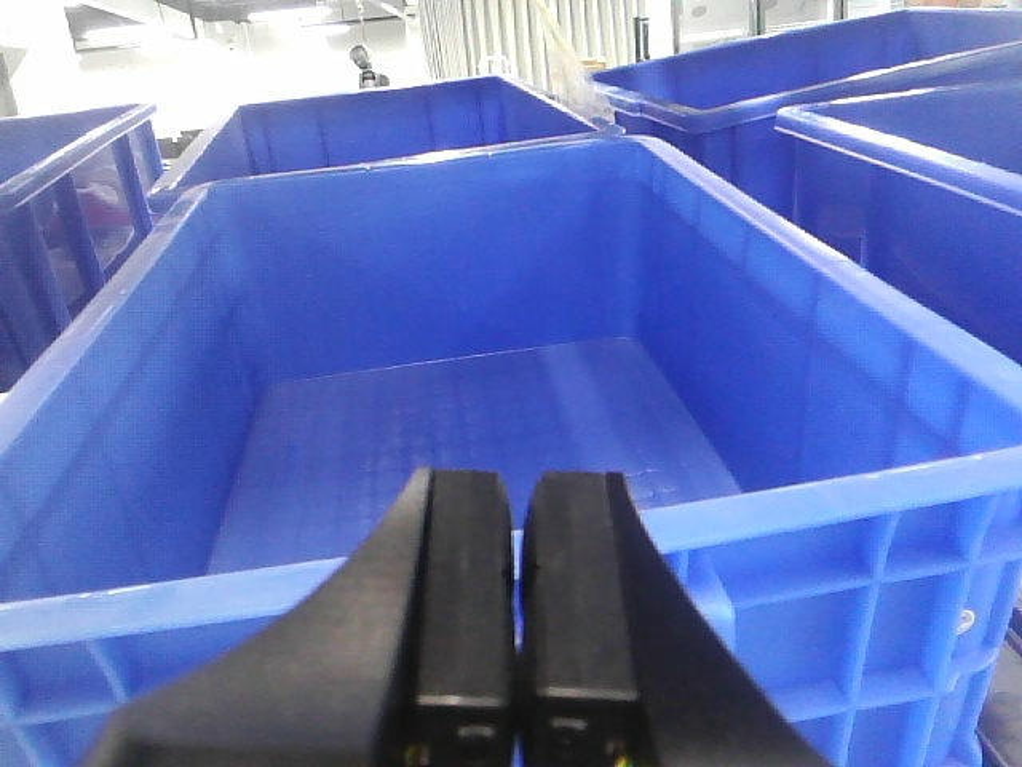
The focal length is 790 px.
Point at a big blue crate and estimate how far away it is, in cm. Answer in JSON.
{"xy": [345, 128], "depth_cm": 93.5}
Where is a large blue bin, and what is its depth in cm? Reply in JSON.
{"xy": [911, 176], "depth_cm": 46.3}
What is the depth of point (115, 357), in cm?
34.3
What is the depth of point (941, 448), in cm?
25.6
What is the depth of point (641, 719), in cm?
7.1
